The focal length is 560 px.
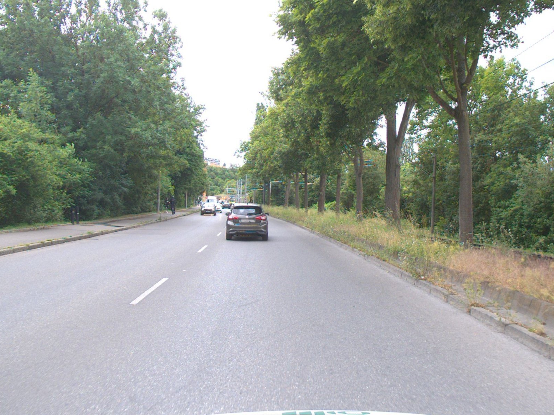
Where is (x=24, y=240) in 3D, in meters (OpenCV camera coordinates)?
(-8.07, 1.01, 18.20)

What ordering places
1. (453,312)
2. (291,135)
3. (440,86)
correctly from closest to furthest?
1. (453,312)
2. (440,86)
3. (291,135)

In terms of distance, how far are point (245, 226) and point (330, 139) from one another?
485 centimetres

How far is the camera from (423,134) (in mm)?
56832

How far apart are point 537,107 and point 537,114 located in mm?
1354

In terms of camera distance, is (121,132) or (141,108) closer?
(121,132)

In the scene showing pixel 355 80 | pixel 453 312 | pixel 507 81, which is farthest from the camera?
pixel 507 81

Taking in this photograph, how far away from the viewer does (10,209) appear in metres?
27.6

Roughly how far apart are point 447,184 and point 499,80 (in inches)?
401

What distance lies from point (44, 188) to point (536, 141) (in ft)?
116

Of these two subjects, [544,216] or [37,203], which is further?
[544,216]

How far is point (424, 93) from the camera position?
19330mm

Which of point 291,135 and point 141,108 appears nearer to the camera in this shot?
point 291,135

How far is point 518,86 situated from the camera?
47.6m

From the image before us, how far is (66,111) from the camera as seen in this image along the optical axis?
3441cm

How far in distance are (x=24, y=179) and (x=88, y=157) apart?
1258 cm

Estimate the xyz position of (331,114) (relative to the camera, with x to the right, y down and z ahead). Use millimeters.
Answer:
(2147, -3516, 22040)

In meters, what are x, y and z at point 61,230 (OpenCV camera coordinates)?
(-9.13, 0.94, 24.10)

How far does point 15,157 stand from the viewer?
2243 centimetres

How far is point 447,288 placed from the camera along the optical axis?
9502 mm

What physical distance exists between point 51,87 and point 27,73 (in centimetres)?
187

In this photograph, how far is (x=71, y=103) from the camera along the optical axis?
1362 inches

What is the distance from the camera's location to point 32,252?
52.1 ft
